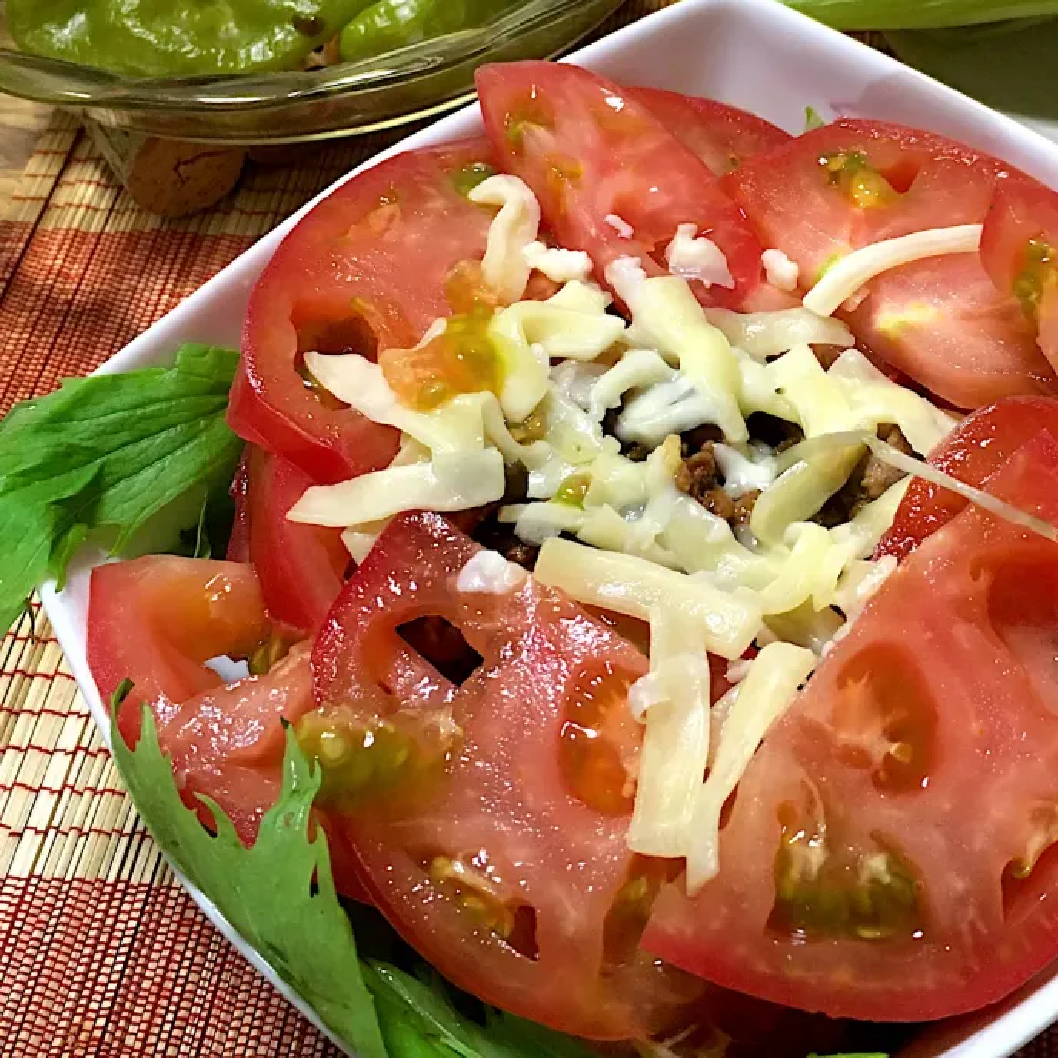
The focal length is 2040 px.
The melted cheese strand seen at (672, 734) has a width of 0.7 centimetres.
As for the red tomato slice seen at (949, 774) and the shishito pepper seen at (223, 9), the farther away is the shishito pepper.
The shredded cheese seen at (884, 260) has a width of 0.3 centimetres.
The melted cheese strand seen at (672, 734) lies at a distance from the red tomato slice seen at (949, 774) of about 2.9 centimetres.
